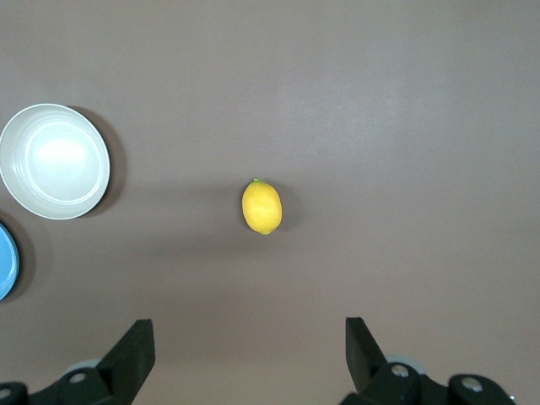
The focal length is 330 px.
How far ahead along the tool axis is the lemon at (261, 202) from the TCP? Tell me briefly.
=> The approach-axis offset between the TCP and the lemon at (261, 202) is 35.4 centimeters.
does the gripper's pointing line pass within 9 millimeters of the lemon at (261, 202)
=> no
